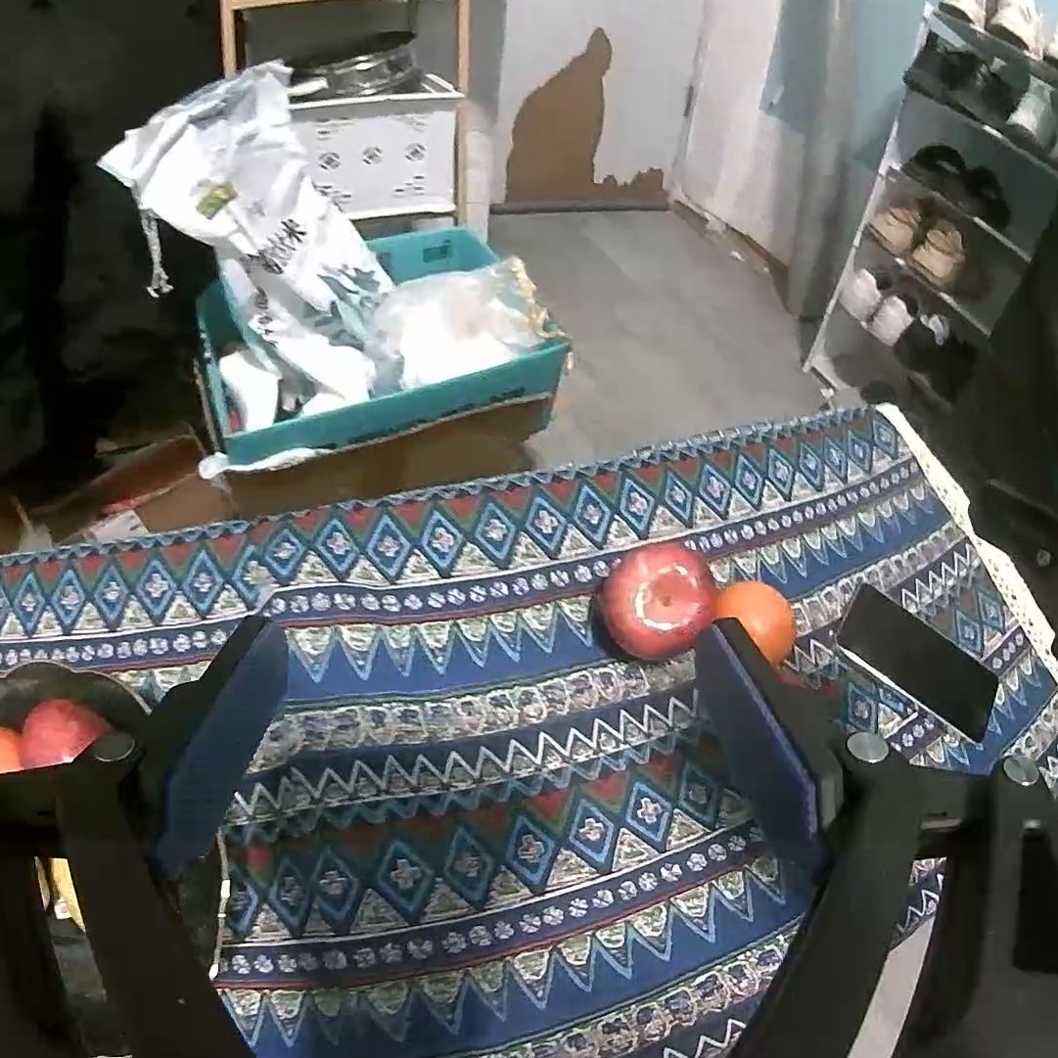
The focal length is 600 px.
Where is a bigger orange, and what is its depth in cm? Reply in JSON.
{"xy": [756, 605], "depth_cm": 33.7}
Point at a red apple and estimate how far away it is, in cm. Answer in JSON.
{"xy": [658, 596], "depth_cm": 33.1}
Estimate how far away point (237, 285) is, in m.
0.493
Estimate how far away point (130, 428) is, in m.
0.763
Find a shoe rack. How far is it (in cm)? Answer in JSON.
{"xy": [848, 358], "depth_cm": 112.7}
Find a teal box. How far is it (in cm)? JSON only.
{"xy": [407, 256], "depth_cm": 71.7}
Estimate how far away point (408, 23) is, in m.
0.799
